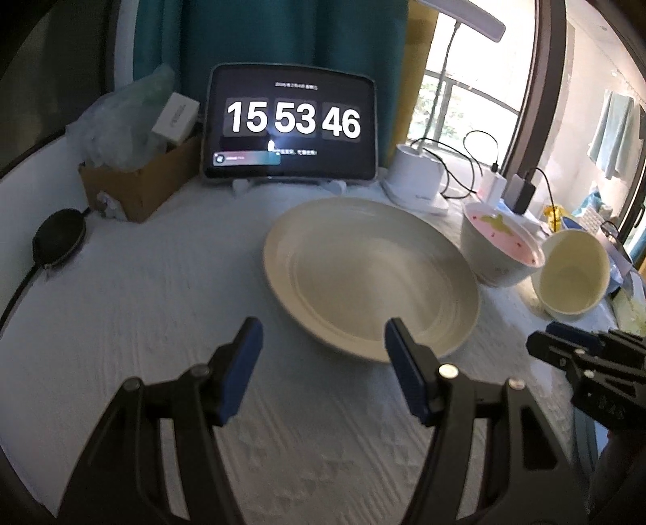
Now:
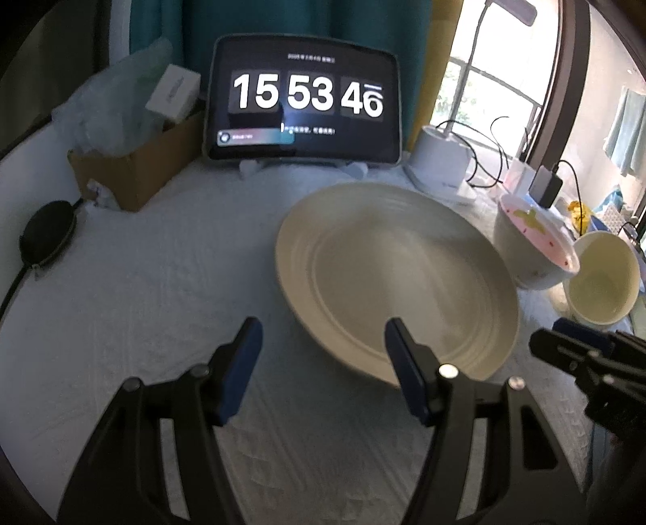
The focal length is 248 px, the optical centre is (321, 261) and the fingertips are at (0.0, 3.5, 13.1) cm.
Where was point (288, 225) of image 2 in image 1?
[275, 234]
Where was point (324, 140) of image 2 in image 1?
[307, 160]
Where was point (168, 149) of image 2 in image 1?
[170, 167]
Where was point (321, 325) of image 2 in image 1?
[308, 319]
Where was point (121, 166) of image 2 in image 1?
[130, 180]
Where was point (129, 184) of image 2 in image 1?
[136, 197]
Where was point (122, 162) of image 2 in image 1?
[131, 176]
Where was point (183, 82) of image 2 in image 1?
[185, 109]
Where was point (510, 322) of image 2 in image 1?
[471, 311]
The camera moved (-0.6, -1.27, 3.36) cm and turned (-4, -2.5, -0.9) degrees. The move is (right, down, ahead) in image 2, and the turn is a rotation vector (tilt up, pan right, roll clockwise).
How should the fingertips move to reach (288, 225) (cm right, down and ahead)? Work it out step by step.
Same point in image 1: (275, 234)
Lens distortion: small
Without the rotation = (275, 234) rotated by (4, 2.5, 0.9) degrees = (286, 216)
Disparity in y = 216 - 225 = -9 px, too small to triangulate
Estimated depth ~ 17.0 cm
Right of the camera = (x - centre x) * depth / focal length = (288 - 321) * 17.0 / 248 = -2.3 cm
Down from the camera = (y - centre y) * depth / focal length = (225 - 261) * 17.0 / 248 = -2.5 cm
From the fingertips = (right, down, depth) - fingertips = (-2.3, -2.5, 17.0) - (0.0, 3.5, 13.1) = (-2.3, -6.0, 3.9) cm
Between the fingers? no
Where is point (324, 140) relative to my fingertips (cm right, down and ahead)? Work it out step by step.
Same point in image 1: (307, 160)
Lens distortion: small
Without the rotation = (307, 160) rotated by (4, 2.5, 0.9) degrees = (319, 139)
Disparity in x = 319 - 324 = -5 px, too small to triangulate
Estimated depth ~ 27.1 cm
Right of the camera ~ 0.3 cm
Down from the camera ~ -14.4 cm
From the fingertips = (right, down, depth) - fingertips = (0.3, -14.4, 27.1) - (0.0, 3.5, 13.1) = (0.3, -17.9, 14.0) cm
Between the fingers? no
